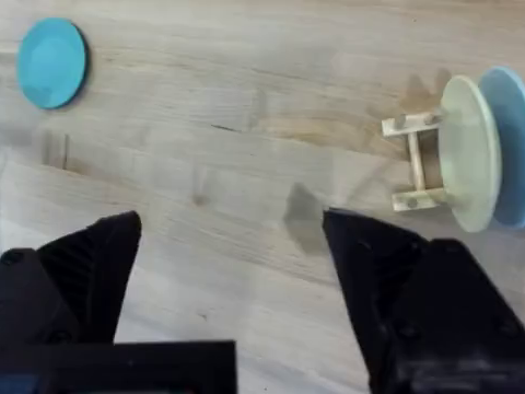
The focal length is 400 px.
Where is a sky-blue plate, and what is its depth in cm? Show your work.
Pixel: (516, 147)
Edge pixels: (507, 69), (524, 226)
Size in pixels = √((524 − 507)² + (226 − 69)²) = 158 px
Real size ≈ 10.1 cm
Distance = focal length × real size / size in pixels = 400 × 10.1 / 158 = 25.6 cm
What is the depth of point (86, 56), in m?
0.500
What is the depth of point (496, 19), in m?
0.338
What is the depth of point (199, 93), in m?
0.444
